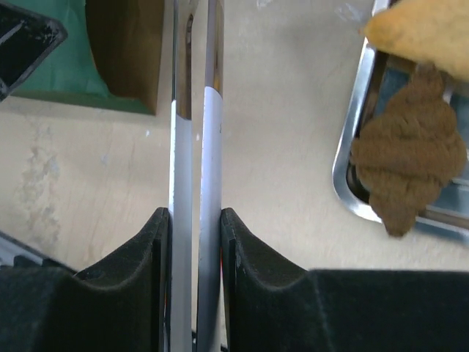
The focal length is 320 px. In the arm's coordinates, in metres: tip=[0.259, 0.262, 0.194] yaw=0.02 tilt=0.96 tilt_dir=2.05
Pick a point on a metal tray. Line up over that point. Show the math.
Metal tray: pixel (464, 216)
Going straight down, the gripper lands at: (299, 184)
Gap right in the image ~ 0.125 m
Gap up in the image ~ -0.019 m
Image right, in the arm's axes = (cos(yaw), sin(yaw)) = (cos(0.02), sin(0.02)) = (1.000, 0.020)
Image up, in the arm's axes = (-sin(yaw), cos(yaw)) = (-0.020, 1.000)
Move = gap right * image right + gap up * image up = 0.125 * (1.000, 0.020) + (-0.019) * (-0.020, 1.000) = (0.125, -0.017) m
Target = tip + move = (0.259, 0.262) + (0.125, -0.017) = (0.384, 0.245) m
Distance to move = sqrt(0.125**2 + (-0.017)**2) = 0.126 m
Lined up already (within 0.02 m)? 0.126 >= 0.02, so no
